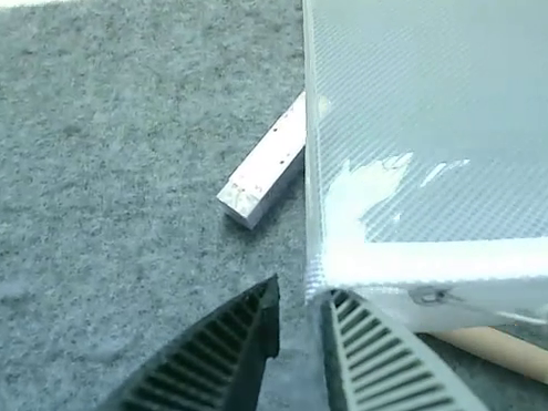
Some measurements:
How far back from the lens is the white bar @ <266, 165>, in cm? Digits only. 19.5
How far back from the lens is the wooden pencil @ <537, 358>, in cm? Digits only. 15.9
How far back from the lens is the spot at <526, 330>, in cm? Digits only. 17.2
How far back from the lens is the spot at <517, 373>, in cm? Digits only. 17.0
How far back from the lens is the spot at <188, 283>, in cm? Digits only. 19.6
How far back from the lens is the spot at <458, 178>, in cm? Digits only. 17.8
